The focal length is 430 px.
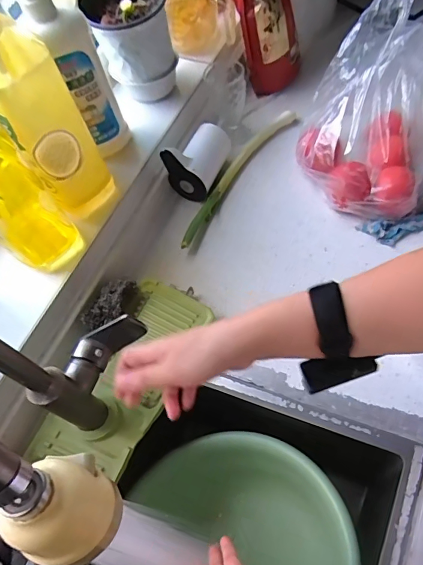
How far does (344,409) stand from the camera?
518mm

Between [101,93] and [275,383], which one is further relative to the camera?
[101,93]

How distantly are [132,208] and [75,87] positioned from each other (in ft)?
0.542

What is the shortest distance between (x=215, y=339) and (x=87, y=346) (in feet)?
0.733

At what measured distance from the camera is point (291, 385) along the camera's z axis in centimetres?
55.4

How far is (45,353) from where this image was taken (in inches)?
22.54

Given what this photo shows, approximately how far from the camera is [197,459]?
620mm

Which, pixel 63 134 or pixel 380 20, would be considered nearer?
pixel 63 134

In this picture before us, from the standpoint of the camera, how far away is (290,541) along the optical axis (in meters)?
0.564

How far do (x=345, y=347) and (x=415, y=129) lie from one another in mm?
465

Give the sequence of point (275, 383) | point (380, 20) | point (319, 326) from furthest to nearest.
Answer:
point (380, 20), point (275, 383), point (319, 326)

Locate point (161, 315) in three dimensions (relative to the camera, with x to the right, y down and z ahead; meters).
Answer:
(-0.065, 0.054, 0.614)

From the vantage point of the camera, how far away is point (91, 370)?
1.675ft

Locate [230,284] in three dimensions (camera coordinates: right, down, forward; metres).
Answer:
(0.033, 0.011, 0.657)

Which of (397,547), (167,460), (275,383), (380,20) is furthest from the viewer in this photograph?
(380,20)

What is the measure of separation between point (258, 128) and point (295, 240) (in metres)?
0.269

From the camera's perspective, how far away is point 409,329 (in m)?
0.329

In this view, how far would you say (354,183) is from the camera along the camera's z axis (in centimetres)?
65.0

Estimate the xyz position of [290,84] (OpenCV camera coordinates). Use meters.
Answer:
(0.161, -0.368, 0.891)

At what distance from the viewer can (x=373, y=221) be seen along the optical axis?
0.664m

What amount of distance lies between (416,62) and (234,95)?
0.275 metres

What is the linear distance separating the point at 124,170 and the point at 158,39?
0.190 metres

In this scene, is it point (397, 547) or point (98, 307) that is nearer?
point (397, 547)
